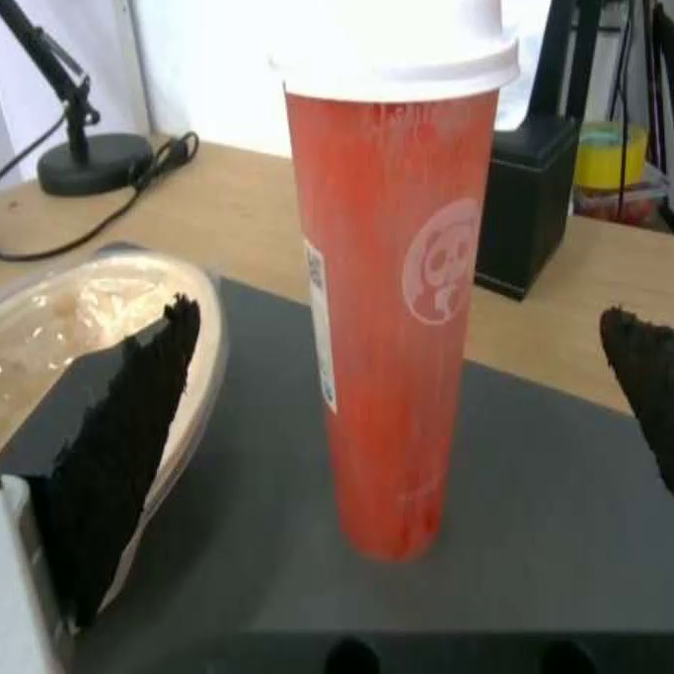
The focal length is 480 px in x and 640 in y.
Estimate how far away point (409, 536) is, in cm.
22.7
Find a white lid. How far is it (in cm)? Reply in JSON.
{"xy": [356, 40], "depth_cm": 13.3}
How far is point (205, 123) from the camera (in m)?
0.78
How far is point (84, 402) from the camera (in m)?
0.08
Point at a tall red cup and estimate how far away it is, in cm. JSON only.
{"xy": [389, 169], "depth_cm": 14.5}
